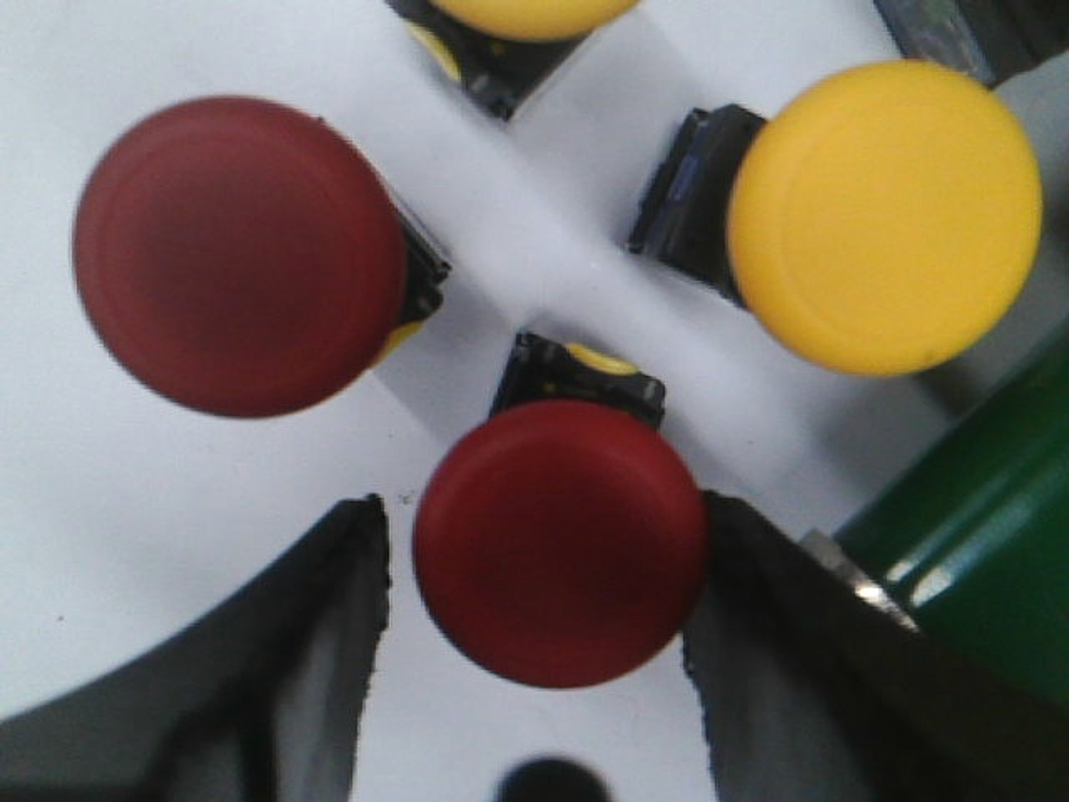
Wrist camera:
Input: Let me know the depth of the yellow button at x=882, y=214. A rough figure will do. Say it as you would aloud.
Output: Four inches
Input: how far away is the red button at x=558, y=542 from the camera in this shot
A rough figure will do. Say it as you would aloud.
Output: Four inches
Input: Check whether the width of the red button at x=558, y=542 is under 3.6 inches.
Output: Yes
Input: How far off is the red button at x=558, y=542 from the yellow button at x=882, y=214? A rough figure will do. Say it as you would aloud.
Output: Two inches
